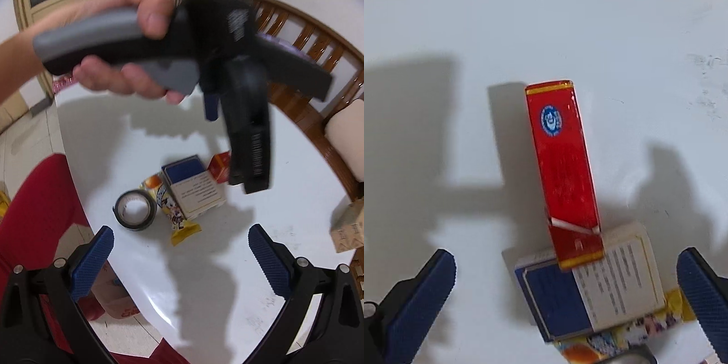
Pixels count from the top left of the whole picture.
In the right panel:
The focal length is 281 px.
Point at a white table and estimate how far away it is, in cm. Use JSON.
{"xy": [430, 16], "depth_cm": 17.0}
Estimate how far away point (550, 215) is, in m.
0.126
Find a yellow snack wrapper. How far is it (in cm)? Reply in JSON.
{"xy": [627, 331], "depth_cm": 15.8}
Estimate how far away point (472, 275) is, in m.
0.175
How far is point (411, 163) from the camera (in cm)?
17.1
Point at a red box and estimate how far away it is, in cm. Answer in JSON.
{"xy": [563, 167], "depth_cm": 12.6}
